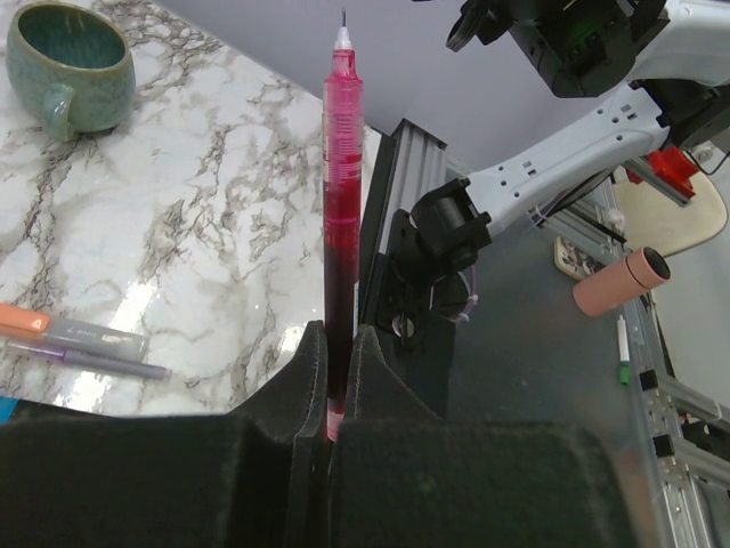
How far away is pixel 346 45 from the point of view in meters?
0.10

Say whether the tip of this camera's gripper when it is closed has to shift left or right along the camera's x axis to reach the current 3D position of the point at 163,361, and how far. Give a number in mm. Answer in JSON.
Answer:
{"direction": "left", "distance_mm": 175}

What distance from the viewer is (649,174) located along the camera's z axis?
49.16 inches

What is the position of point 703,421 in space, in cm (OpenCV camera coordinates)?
(57.7, 24.5, 76.1)

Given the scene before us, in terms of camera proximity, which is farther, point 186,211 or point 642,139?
point 186,211

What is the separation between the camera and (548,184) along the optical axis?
1.482ft

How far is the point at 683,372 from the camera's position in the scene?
2.31 metres

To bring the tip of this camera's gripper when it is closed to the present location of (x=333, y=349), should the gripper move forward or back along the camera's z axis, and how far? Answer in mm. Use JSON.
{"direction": "back", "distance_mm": 28}

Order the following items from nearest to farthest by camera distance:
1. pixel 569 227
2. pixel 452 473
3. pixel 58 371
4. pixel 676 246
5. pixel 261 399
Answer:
pixel 452 473 < pixel 261 399 < pixel 58 371 < pixel 569 227 < pixel 676 246

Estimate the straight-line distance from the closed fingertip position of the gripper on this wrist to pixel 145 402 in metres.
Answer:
0.30

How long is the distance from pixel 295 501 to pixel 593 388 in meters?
0.72

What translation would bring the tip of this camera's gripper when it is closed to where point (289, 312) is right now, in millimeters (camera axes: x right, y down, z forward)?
(-79, 17, 332)

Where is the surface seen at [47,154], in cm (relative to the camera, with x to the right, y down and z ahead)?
(-31.5, -12.2, 43.3)

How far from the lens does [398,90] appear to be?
725 millimetres

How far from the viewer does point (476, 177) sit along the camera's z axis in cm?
47.8

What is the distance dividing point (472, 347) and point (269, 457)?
56.7 centimetres

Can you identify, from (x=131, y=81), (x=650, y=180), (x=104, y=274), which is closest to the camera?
(x=104, y=274)

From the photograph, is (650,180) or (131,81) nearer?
(131,81)

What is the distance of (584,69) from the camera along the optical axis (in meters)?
0.25

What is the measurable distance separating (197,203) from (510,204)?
336 millimetres

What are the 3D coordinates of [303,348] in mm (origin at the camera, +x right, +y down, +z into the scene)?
(-17, 18, 115)

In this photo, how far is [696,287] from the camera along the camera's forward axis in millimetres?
2429

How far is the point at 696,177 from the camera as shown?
5.112 feet

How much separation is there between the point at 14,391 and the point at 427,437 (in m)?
0.41

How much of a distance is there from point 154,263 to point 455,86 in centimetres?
52.5

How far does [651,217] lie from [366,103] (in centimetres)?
133.9

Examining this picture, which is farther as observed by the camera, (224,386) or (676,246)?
(676,246)
